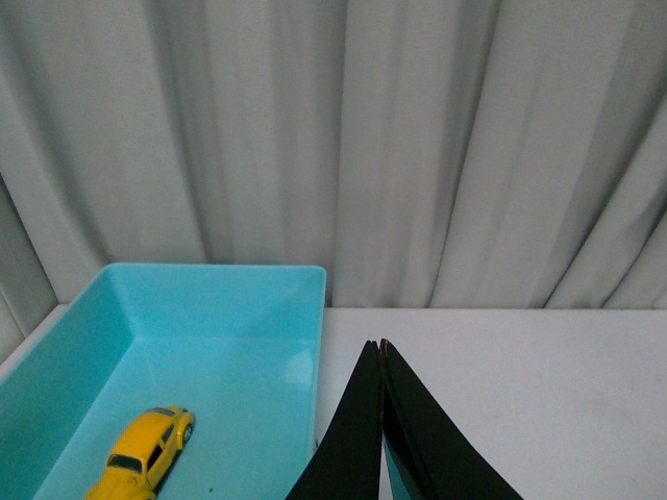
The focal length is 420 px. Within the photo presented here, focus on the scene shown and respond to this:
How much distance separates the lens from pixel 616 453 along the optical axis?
386 mm

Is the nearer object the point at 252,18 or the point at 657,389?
the point at 252,18

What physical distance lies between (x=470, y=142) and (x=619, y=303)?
33.2 cm

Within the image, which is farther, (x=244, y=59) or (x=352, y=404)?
(x=244, y=59)

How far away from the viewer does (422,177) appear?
0.437 m

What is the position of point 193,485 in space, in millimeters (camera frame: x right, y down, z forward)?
(-117, 193, 345)

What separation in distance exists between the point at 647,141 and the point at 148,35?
47.8cm

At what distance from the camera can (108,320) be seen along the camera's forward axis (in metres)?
0.450

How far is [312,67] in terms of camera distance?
38.7 centimetres

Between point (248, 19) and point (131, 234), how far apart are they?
0.907ft

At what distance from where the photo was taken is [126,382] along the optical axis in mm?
441

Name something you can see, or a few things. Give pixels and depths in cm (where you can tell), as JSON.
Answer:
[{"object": "turquoise bin", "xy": [218, 285]}, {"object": "table", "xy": [543, 384], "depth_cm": 45.1}, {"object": "yellow beetle toy", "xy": [141, 456], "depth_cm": 32.2}]

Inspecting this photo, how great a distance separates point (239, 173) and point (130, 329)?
228 mm

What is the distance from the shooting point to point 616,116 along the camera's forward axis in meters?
0.411

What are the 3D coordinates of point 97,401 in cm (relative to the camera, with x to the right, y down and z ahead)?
(-24.0, 14.8, 42.0)

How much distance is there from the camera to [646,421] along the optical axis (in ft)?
1.367

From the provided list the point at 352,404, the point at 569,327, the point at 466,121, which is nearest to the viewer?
the point at 352,404

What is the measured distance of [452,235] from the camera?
0.477 m
